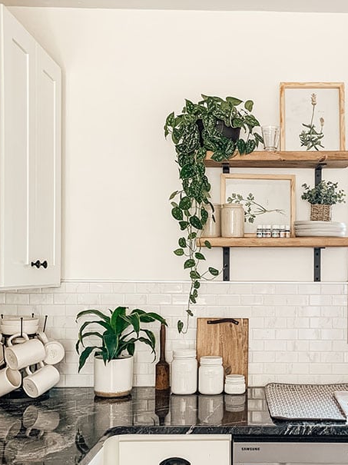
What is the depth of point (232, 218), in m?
2.658
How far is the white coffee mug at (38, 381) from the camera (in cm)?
252.0
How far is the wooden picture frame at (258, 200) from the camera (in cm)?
279.7
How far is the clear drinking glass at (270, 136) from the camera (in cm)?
264.3
